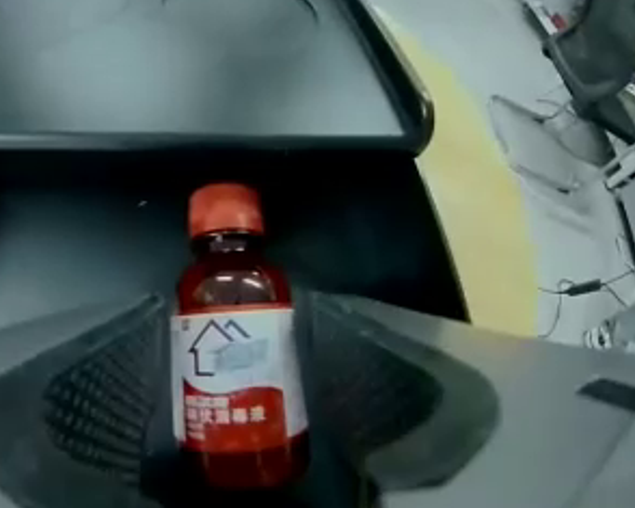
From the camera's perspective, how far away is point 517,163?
4.752 feet

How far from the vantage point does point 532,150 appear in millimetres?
1534

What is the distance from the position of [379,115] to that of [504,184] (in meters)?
0.167

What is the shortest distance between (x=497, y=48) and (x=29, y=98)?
2.654m

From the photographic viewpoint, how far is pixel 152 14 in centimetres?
10.8

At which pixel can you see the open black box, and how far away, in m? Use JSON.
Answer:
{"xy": [134, 55], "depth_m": 0.100}

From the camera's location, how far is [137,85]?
0.320 feet

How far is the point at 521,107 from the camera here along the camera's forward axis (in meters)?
1.641

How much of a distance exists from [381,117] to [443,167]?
117mm

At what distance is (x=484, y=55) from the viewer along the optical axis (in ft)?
5.900

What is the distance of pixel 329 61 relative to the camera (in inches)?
5.25

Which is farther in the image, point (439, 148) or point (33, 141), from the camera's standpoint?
point (439, 148)

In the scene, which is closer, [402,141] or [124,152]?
[124,152]

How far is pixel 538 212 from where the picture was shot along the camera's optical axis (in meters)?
1.403

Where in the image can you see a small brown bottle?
(240, 368)

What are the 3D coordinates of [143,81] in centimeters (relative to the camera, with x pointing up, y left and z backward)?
(6.3, 6.5, -9.9)

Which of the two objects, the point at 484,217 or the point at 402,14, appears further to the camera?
the point at 402,14

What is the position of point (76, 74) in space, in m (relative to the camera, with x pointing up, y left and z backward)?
(0.064, 0.092, -0.089)

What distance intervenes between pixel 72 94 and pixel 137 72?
27 millimetres
